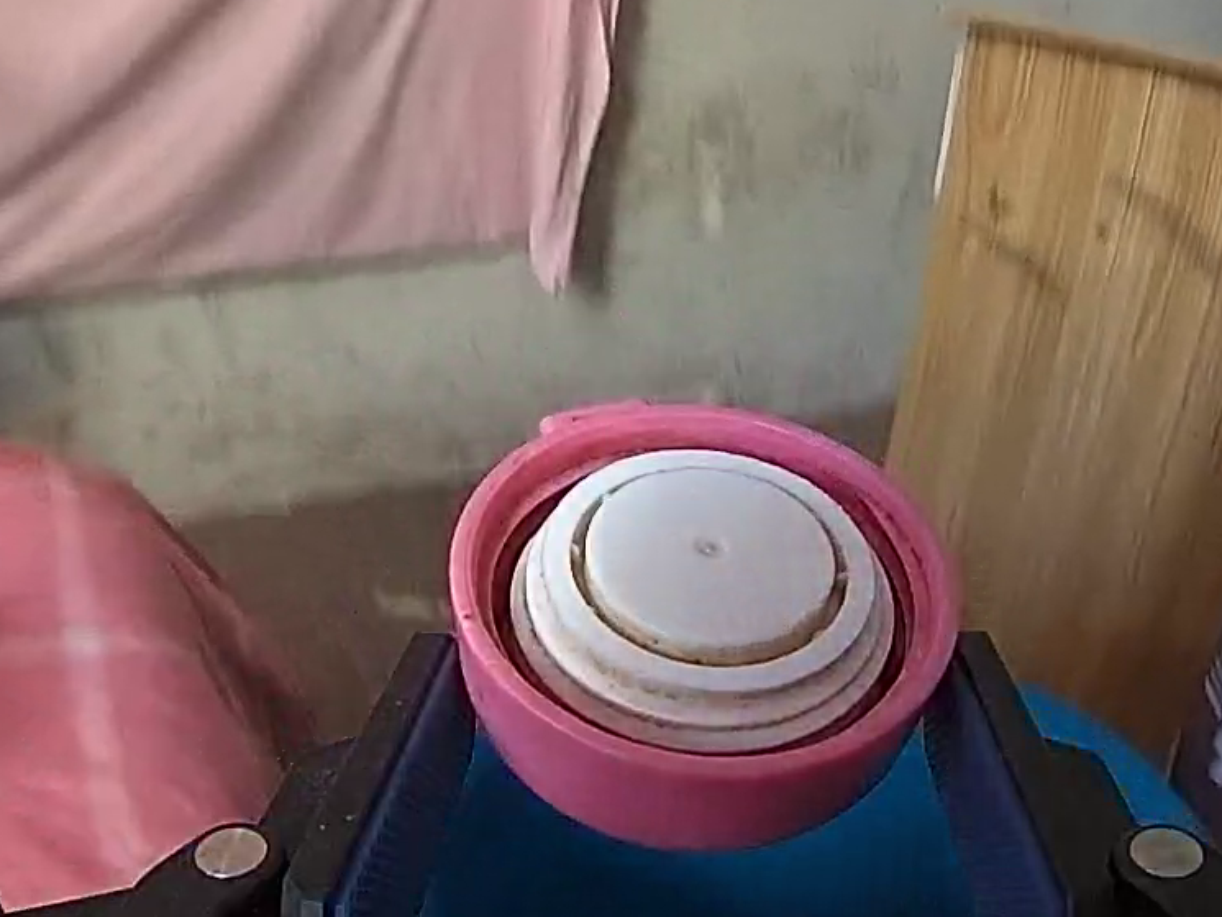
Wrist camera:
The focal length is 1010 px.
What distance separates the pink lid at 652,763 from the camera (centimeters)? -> 9.4
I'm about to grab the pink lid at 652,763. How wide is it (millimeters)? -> 54
